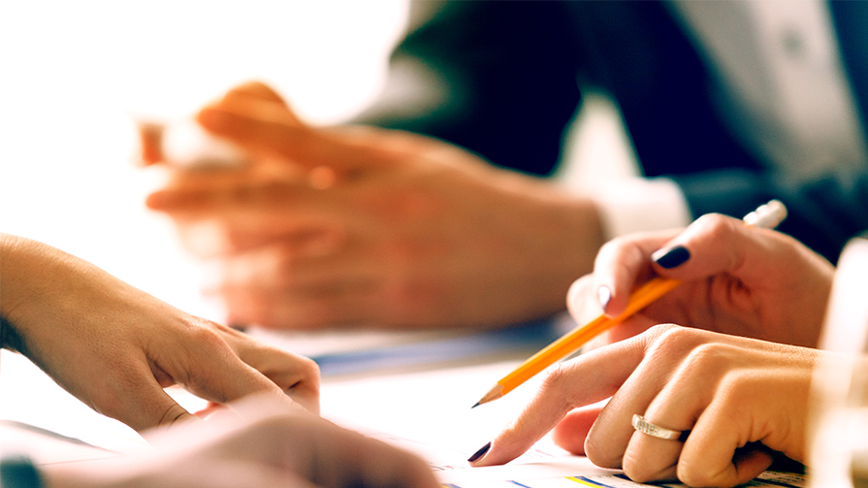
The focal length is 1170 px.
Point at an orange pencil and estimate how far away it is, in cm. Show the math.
Position in the image: (606, 322)
Edge pixels: (471, 406), (782, 206)
Size in pixels = √((782 − 471)² + (406 − 206)²) = 370 px
Physical size ≈ 17.0 cm
Distance from the camera = focal length × physical size / size in pixels = 1170 × 17.0 / 370 = 53.8 cm
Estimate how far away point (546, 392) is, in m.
0.474
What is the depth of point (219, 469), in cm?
35.3
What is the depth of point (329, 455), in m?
0.367
